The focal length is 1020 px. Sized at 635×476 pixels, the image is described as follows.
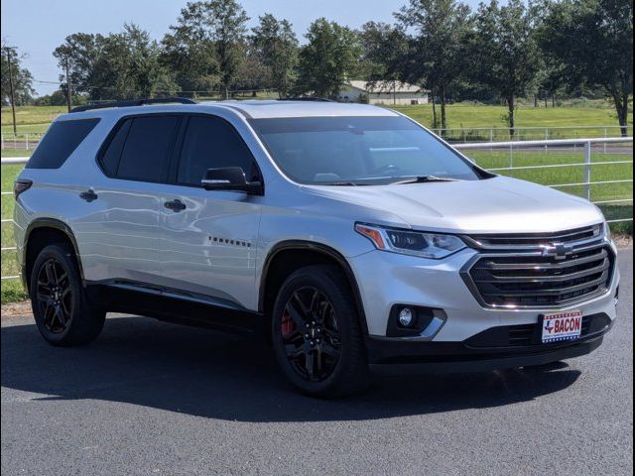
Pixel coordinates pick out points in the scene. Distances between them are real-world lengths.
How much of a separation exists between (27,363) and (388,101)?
5937 millimetres

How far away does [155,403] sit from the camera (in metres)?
6.24

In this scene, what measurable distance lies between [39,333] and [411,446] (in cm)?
462

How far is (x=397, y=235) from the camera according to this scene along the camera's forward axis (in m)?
5.72

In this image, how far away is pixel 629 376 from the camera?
6590 mm

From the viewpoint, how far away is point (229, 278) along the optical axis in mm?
6625

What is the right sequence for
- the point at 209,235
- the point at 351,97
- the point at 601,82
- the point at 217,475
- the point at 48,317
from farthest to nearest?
the point at 601,82 > the point at 351,97 > the point at 48,317 > the point at 209,235 > the point at 217,475

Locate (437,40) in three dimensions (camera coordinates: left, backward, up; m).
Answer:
(-2.37, -20.25, 3.92)

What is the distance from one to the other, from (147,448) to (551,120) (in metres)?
43.4

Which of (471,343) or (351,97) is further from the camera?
(351,97)

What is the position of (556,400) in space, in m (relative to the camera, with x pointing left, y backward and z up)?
(-1.41, -6.03, -0.96)

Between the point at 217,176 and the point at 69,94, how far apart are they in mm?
4382

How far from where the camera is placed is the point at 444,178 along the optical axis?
691 cm

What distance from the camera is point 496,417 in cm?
564

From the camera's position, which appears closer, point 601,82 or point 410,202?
point 410,202

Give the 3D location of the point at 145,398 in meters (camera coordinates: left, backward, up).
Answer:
(1.07, -6.38, -1.00)

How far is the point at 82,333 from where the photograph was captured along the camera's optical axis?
26.1 feet

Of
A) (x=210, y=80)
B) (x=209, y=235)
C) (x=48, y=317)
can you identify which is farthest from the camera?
(x=210, y=80)

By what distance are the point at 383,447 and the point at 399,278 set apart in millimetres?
975

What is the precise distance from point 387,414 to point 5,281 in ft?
24.1

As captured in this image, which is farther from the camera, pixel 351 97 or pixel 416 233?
pixel 351 97

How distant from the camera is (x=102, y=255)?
7672mm

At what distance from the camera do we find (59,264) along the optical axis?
317 inches
